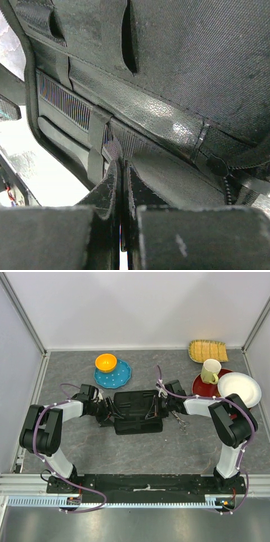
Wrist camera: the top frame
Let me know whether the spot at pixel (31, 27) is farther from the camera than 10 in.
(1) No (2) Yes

1

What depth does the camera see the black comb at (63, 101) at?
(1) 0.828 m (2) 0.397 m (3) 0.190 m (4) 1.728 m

3

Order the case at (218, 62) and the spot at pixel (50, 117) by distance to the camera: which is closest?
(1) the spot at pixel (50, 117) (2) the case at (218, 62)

2

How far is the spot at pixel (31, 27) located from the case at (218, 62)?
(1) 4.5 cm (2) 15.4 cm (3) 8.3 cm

2

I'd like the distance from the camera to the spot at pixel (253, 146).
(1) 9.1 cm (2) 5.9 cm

1

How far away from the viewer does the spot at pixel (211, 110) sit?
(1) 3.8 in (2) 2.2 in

1

